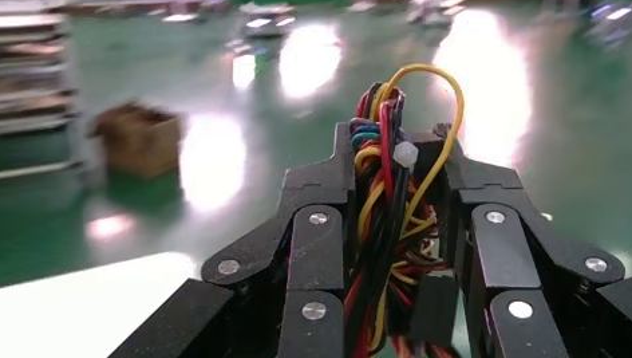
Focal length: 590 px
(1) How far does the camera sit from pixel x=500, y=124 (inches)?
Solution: It's about 153.6in away.
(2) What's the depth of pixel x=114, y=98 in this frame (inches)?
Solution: Somewhere near 161.0in.
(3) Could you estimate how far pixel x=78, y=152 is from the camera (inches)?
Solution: Around 120.0in.
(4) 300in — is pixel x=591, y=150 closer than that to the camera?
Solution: Yep
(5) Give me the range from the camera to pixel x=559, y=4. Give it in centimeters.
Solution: 794.2cm, roughly.
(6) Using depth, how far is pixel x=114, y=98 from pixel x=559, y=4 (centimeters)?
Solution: About 648.0cm.
